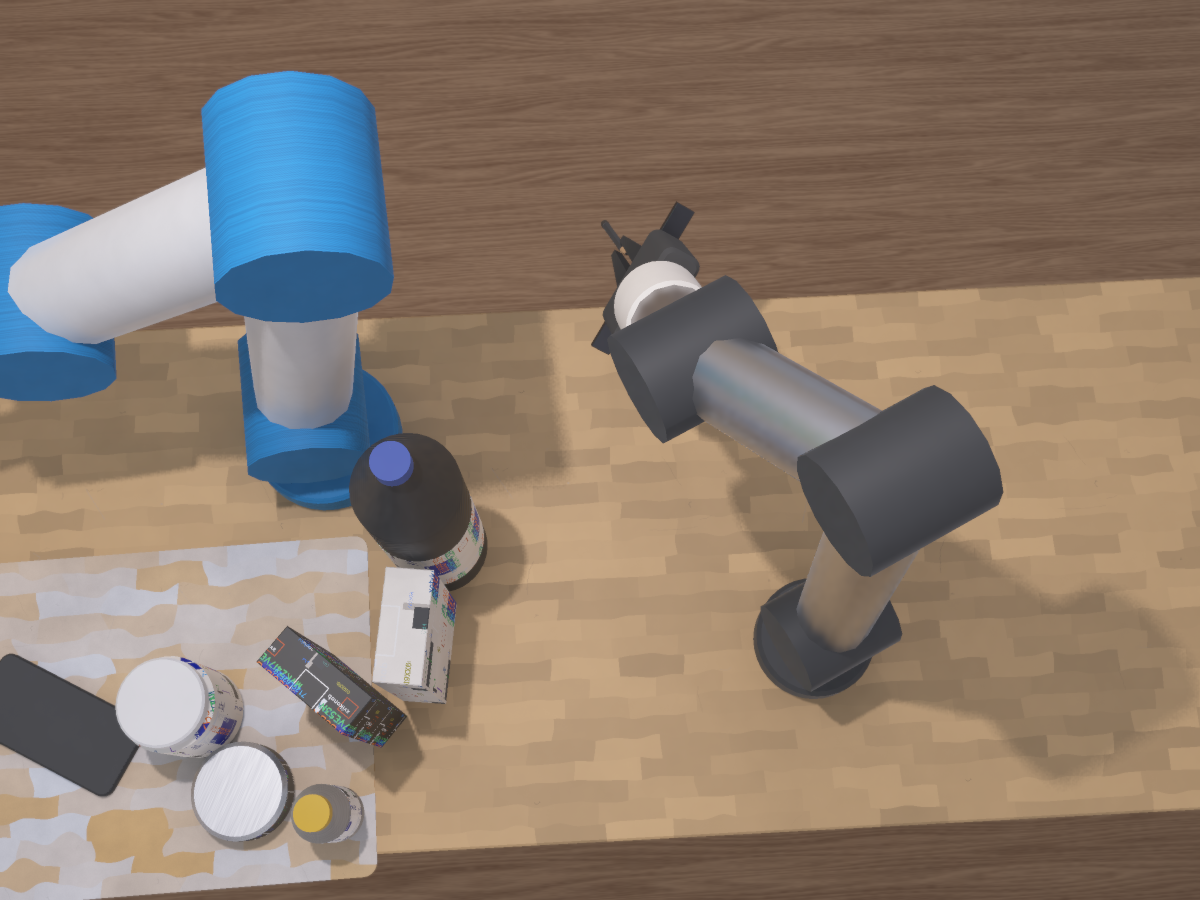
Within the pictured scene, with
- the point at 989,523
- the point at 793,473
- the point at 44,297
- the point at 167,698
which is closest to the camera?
the point at 793,473

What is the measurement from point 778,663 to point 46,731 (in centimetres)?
66.4

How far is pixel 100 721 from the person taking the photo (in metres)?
1.213

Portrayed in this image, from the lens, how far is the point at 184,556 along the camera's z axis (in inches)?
49.68

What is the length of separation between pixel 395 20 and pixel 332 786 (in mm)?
1604

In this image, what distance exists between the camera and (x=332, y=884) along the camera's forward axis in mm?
1959

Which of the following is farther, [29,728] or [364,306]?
[29,728]

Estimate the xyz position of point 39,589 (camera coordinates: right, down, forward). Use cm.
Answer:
(-52.6, 13.1, 125.4)

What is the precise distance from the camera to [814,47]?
2328mm

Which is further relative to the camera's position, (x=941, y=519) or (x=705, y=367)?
(x=705, y=367)

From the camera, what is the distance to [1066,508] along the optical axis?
1.272 m

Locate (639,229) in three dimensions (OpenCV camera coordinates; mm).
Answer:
(66, -369, 2237)

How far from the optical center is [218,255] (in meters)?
0.780

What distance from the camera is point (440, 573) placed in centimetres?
116.5

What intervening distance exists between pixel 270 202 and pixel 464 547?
0.442m

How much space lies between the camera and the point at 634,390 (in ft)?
2.958

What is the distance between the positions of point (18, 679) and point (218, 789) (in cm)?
22.3
